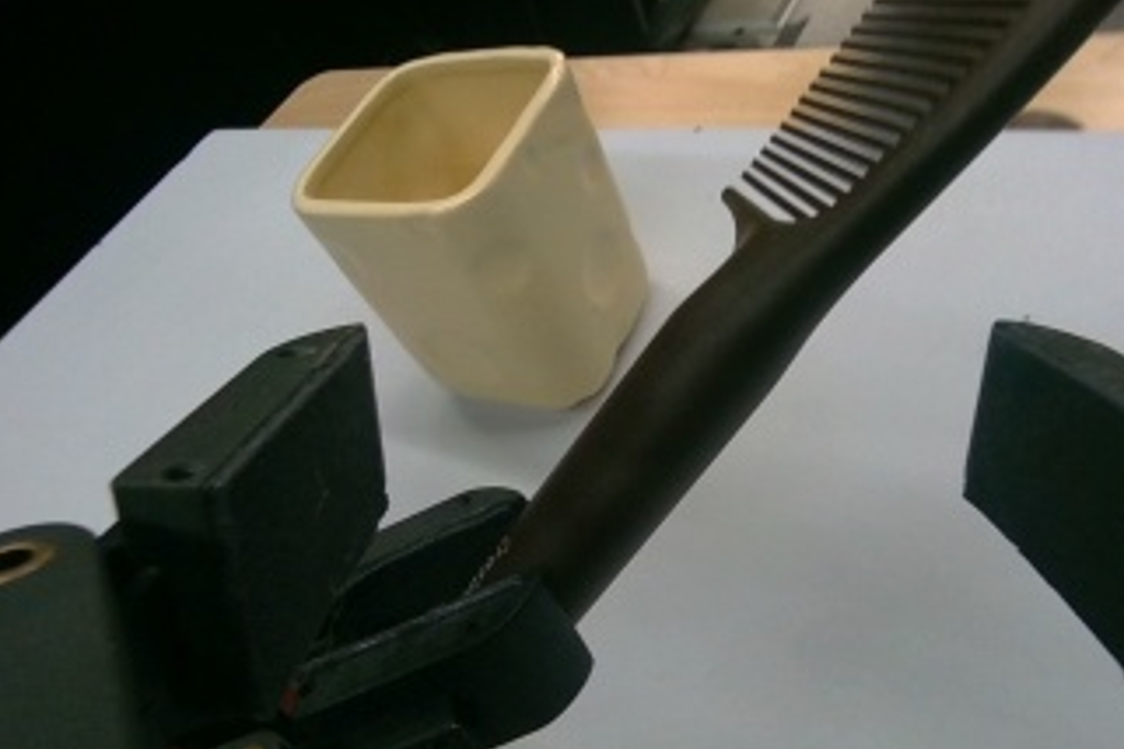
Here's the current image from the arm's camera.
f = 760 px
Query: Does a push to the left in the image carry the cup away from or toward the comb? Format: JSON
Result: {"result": "away from"}
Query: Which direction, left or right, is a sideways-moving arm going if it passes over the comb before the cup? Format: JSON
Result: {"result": "left"}
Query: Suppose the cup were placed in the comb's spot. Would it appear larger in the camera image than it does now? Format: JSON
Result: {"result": "yes"}
